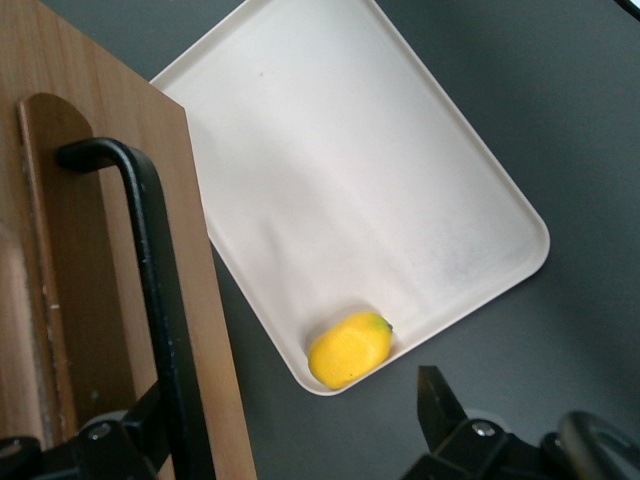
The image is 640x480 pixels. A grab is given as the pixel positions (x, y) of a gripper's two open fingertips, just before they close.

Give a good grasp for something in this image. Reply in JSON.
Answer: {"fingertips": [[331, 312], [373, 377]]}

